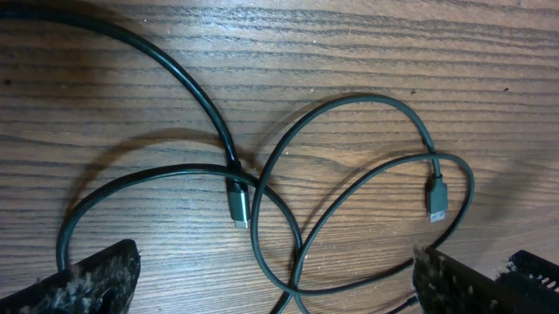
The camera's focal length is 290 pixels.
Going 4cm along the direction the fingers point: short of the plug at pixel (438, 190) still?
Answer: yes
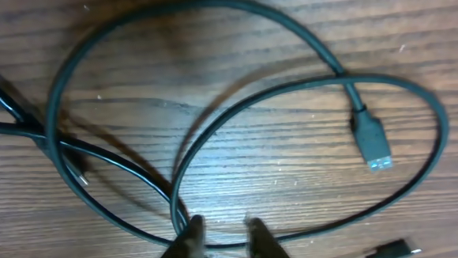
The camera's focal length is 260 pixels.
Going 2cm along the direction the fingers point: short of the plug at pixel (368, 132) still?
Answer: yes
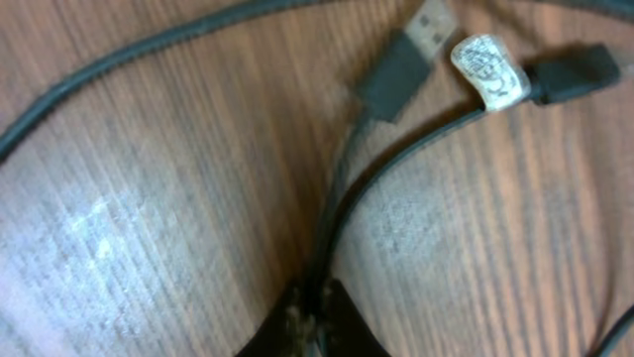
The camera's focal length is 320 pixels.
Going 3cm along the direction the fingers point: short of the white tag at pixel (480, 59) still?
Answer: no
